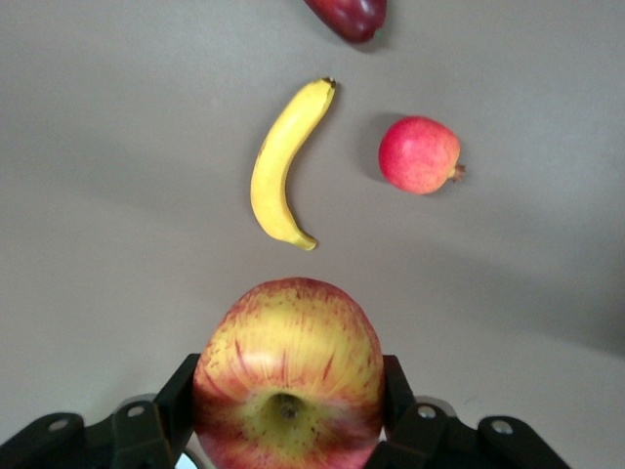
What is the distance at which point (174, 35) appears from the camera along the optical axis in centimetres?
41.5

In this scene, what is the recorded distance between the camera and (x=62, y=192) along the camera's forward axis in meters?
0.494

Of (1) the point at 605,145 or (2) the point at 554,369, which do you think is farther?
(2) the point at 554,369

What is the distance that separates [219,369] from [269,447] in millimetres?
31

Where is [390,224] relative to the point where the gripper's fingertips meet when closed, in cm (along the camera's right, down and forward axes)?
(9.8, -7.9, 28.3)

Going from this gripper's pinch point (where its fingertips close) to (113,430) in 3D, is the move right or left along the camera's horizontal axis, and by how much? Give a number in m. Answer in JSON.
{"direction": "left", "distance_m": 0.046}

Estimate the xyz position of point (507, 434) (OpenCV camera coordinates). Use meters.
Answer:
(0.051, 0.052, 0.099)

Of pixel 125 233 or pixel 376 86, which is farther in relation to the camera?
pixel 125 233

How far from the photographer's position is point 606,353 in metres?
0.456

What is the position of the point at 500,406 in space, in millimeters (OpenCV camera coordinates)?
(246, 224, 500)

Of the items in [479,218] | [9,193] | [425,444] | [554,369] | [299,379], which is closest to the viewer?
[425,444]

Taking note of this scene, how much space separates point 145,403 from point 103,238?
0.460m

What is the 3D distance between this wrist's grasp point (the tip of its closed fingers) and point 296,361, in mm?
55

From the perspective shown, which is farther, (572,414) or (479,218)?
(572,414)

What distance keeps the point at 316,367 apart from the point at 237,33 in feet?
1.311

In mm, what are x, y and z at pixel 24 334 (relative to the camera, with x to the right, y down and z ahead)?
(-447, 148, 577)

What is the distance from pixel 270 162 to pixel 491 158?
239 millimetres

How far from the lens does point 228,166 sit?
0.453 m

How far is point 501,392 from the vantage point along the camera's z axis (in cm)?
49.3

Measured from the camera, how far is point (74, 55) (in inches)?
17.17

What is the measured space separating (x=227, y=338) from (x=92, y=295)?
507 millimetres

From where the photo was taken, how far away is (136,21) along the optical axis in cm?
41.6

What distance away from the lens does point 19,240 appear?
525 millimetres

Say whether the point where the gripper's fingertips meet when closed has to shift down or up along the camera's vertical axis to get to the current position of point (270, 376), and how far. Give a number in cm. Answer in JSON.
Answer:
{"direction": "up", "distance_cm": 2.0}

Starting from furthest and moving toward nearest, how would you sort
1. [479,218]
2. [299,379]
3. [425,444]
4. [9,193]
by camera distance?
[9,193] > [479,218] > [299,379] > [425,444]

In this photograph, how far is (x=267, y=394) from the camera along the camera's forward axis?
0.399ft

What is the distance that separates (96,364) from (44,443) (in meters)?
0.570
